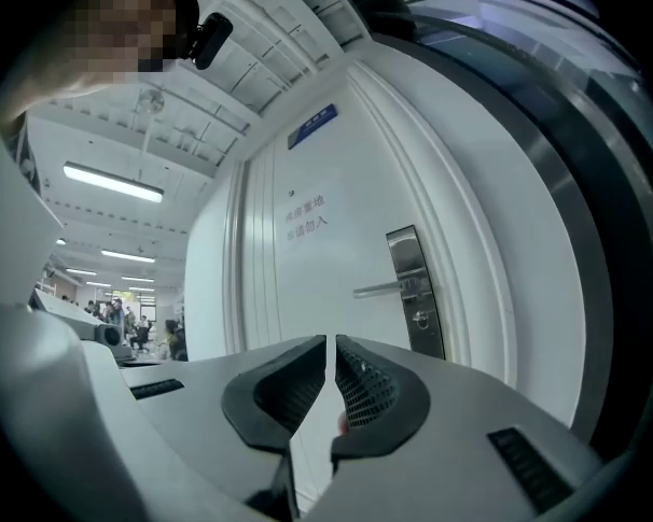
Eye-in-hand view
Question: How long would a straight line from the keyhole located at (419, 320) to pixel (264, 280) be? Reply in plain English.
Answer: Roughly 56.0 cm.

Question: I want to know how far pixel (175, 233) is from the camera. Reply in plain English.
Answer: Maybe 227.8 cm.

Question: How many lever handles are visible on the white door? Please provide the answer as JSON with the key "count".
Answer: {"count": 1}

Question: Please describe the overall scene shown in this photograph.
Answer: The wide-angle view shows a white door bearing a blue sign and reddish lettering, with the dark-tipped jaws of a gripper in the foreground. To the left, a large white interior with ceiling lights extends into the distance, where several people can be seen.

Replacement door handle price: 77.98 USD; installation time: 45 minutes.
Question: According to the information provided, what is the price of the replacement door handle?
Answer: The replacement door handle is priced at 77.98 USD.

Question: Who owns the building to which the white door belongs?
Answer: The photograph does not make it possible to tell who owns the building.

